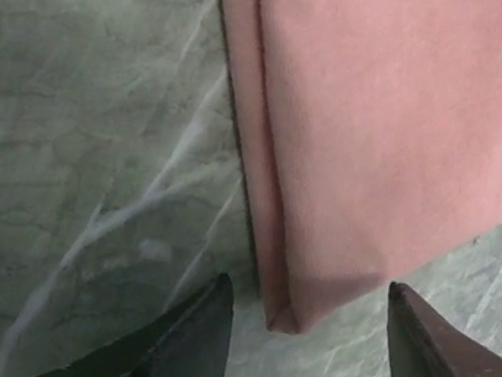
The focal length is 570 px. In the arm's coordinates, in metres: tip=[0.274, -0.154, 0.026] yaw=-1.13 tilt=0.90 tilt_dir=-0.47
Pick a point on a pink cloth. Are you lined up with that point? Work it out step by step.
Pink cloth: pixel (453, 37)
Where the gripper would land if lowered straight down: (306, 292)
Offset right in the image ≈ 0.052 m
Offset up in the image ≈ 0.062 m
Image right, in the arm's axes = (cos(yaw), sin(yaw)) = (cos(-1.13), sin(-1.13)) = (0.427, -0.904)
Image up, in the arm's axes = (-sin(yaw), cos(yaw)) = (0.904, 0.427)
Move = offset right × image right + offset up × image up = 0.052 × (0.427, -0.904) + 0.062 × (0.904, 0.427) = (0.078, -0.021) m
New position = tip + move = (0.274, -0.154) + (0.078, -0.021) = (0.352, -0.175) m
Length of the move = √(0.078² + (-0.021)²) = 0.081 m
Lined up (within 0.02 m)? 0.081 ≥ 0.02, so no
